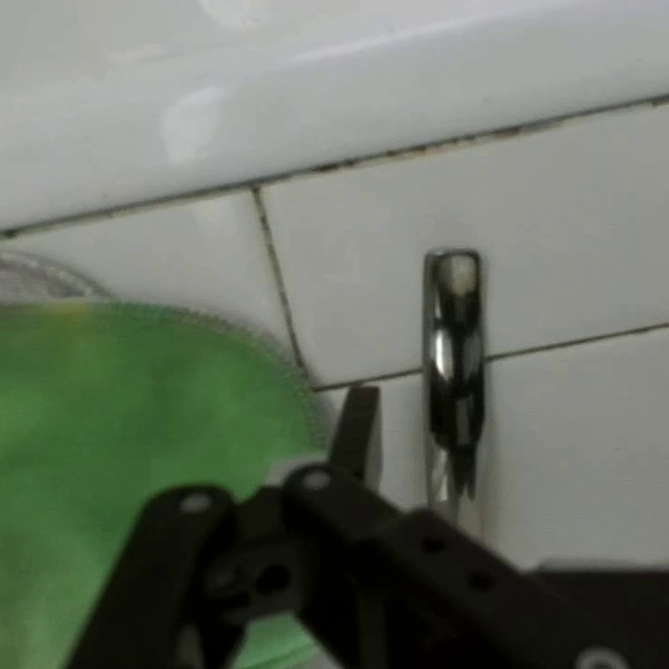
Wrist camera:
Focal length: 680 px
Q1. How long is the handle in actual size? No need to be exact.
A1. 3 inches

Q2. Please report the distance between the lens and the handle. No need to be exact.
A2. 7 inches

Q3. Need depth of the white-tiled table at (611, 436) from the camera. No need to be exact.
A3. 7 inches

